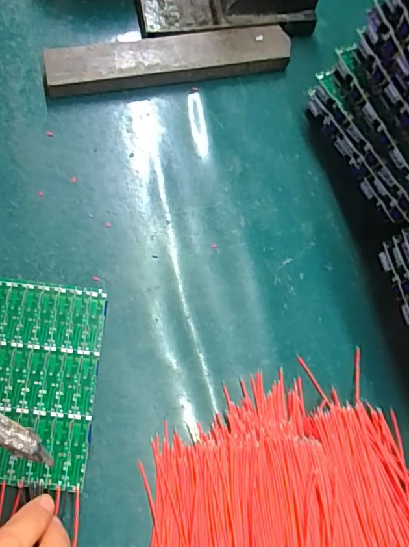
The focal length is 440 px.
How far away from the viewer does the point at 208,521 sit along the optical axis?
10.10 inches

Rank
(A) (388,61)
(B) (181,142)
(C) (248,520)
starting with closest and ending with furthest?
(C) (248,520), (A) (388,61), (B) (181,142)

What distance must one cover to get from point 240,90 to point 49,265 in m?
0.220

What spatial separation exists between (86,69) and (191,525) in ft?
1.102

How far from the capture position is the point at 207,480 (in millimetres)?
264

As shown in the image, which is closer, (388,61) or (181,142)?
(388,61)

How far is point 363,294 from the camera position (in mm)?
341

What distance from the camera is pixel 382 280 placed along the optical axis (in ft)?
1.133

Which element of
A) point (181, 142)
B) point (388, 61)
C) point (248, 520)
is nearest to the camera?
point (248, 520)

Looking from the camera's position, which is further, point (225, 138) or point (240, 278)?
point (225, 138)

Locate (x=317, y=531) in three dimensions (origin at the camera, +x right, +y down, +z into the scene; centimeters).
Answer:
(6.1, 14.7, 25.8)

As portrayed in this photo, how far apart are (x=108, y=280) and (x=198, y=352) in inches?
3.21

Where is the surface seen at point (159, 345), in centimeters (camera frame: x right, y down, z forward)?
(-3.4, 4.9, 29.7)

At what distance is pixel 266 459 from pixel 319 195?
20.2 centimetres

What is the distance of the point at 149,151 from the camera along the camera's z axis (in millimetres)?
349

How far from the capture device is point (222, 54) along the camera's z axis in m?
0.377

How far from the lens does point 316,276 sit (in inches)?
13.37

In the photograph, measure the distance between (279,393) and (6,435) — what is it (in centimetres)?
17.7

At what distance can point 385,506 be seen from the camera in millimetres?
276

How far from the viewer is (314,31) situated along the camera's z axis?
41.5 cm

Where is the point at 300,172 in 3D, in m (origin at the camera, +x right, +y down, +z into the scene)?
(0.071, -0.079, 0.370)

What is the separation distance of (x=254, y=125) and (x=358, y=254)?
13.0 cm
